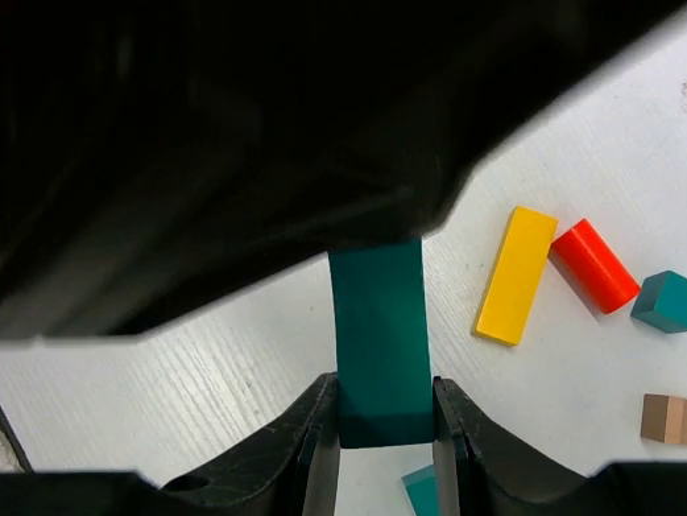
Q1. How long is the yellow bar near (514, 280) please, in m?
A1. 0.074

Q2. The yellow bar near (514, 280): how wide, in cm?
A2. 2.5

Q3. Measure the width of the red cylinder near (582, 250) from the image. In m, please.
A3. 0.022

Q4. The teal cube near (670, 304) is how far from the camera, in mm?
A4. 273

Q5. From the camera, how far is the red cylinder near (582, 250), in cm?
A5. 27.7

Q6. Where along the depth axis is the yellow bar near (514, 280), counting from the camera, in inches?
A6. 11.1

